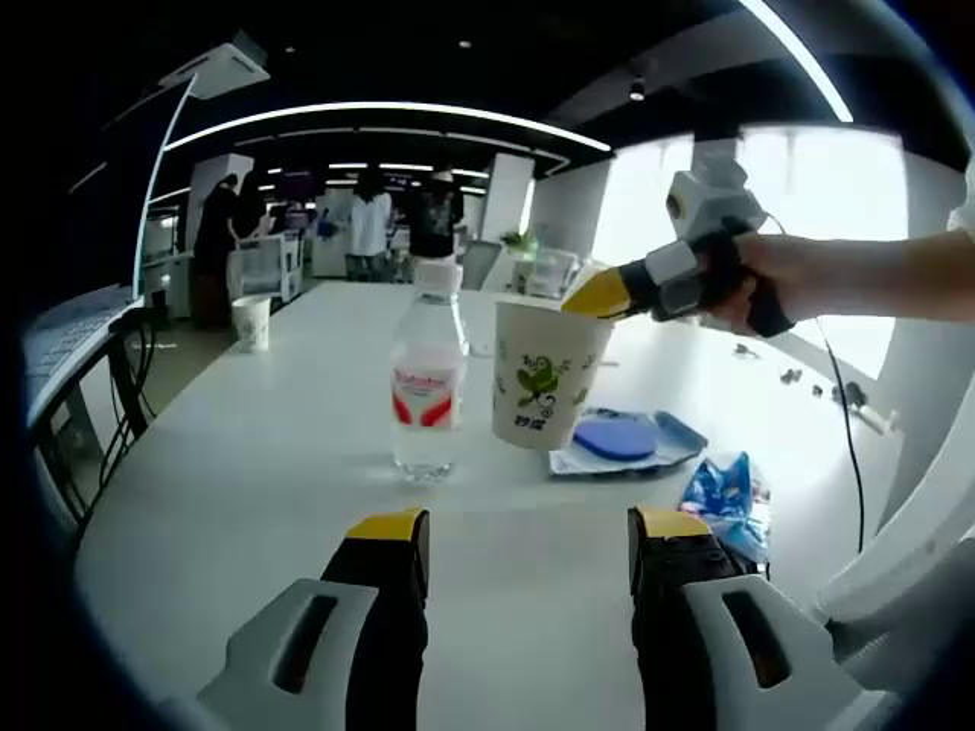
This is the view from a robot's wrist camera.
For the white paper cup located at (546, 373) to reach the small paper cup located at (252, 322), which depth direction relative to the camera is needed: farther or closer?
A: closer
B: farther
B
Which is it for the white paper cup located at (546, 373) to reach the blue packet: farther from the camera, or closer to it?
A: closer
B: farther
B
Select right or left: which side of the small paper cup located at (252, 322) is the blue packet on in the image?
A: left
B: right
B
If the gripper fingers can only open to 1 inch, is the white paper cup located at (546, 373) too wide to fit between them?
A: Yes
B: No
A
For moving the white paper cup located at (546, 373) to the blue packet, state the direction in the image: up or down.
A: down
B: up
A
